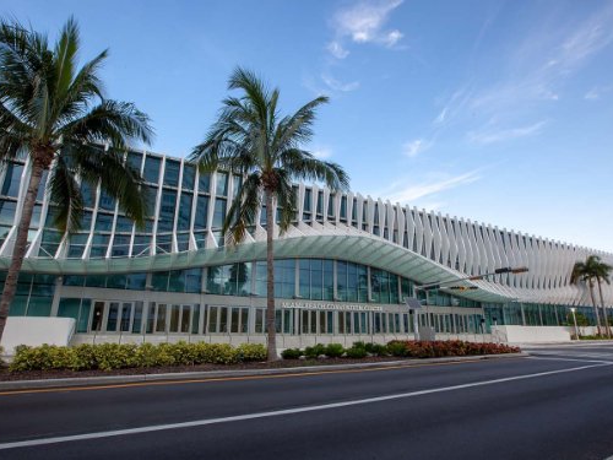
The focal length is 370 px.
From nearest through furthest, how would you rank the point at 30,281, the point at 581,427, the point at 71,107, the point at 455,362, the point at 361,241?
the point at 581,427 < the point at 71,107 < the point at 455,362 < the point at 30,281 < the point at 361,241

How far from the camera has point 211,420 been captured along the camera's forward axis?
5.99 meters

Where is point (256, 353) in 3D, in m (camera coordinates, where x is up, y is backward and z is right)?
(-4.99, -14.67, -2.01)

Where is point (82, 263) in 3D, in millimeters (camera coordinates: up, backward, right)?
(-2139, -23206, -14429)

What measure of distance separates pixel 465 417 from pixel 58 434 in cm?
653

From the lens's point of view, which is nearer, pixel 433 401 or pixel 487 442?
pixel 487 442

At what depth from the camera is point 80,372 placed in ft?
34.9

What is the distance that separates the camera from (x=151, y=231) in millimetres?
29223

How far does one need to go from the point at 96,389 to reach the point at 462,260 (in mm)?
44983

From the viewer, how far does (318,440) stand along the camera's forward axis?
198 inches

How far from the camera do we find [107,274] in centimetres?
2621

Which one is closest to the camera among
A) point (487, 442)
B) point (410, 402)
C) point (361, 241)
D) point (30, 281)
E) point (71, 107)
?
point (487, 442)

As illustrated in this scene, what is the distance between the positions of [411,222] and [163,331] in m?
29.4

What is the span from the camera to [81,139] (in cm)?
1341

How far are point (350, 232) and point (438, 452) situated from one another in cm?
2625

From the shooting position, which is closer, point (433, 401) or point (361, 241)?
point (433, 401)

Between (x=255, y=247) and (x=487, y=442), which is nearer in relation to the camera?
(x=487, y=442)

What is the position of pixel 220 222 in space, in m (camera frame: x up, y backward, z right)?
(0.66, -33.19, -7.91)

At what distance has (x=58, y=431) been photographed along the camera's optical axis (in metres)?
5.19

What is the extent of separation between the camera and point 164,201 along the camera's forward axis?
31.0 m

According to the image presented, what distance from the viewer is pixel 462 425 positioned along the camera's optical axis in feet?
20.1

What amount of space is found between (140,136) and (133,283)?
17235 millimetres

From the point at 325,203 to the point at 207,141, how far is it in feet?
77.0
